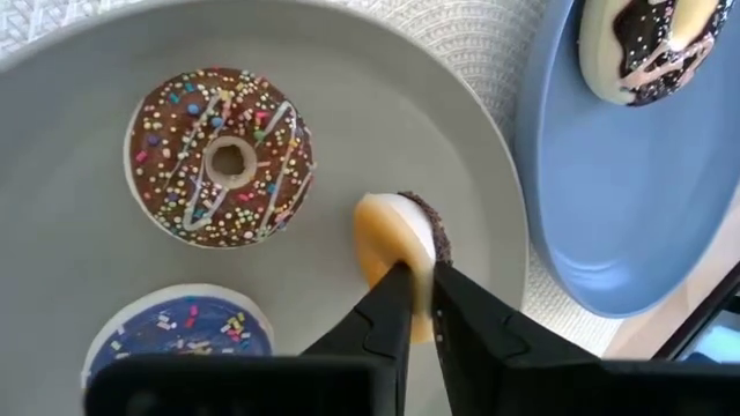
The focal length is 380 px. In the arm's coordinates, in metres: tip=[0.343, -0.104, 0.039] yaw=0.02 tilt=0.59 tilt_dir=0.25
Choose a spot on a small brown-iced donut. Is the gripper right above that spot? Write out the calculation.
Small brown-iced donut: pixel (399, 236)
Spot straight below the gripper: (343, 243)
Offset right in the picture ≈ -0.005 m (measured in the arm's xy plane; from this camera angle, the point appears right of the landing spot)
Offset up in the picture ≈ 0.014 m
Picture right, in the arm's axes = (cos(yaw), sin(yaw)) = (cos(0.02), sin(0.02)) = (1.000, 0.020)
Picture up, in the arm's axes = (-sin(yaw), cos(yaw)) = (-0.020, 1.000)
Move = offset right * picture right + offset up * picture up = -0.005 * (1.000, 0.020) + 0.014 * (-0.020, 1.000) = (-0.005, 0.014) m
New position = tip + move = (0.343, -0.104) + (-0.005, 0.014) = (0.338, -0.090) m
Distance to move = sqrt((-0.005)^2 + 0.014^2) = 0.015 m
Lined up (within 0.02 m)? 0.015 < 0.02, so yes
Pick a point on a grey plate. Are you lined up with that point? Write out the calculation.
Grey plate: pixel (69, 173)
Spot straight below the gripper: (343, 243)
Offset right in the picture ≈ -0.077 m
Offset up in the picture ≈ 0.033 m
Picture right, in the arm's axes = (cos(yaw), sin(yaw)) = (cos(0.02), sin(0.02)) = (1.000, 0.020)
Picture up, in the arm's axes = (-sin(yaw), cos(yaw)) = (-0.020, 1.000)
Move = offset right * picture right + offset up * picture up = -0.077 * (1.000, 0.020) + 0.033 * (-0.020, 1.000) = (-0.078, 0.031) m
New position = tip + move = (0.343, -0.104) + (-0.078, 0.031) = (0.265, -0.073) m
Distance to move = sqrt((-0.078)^2 + 0.031^2) = 0.084 m
Lined up (within 0.02 m)? 0.084 >= 0.02, so no
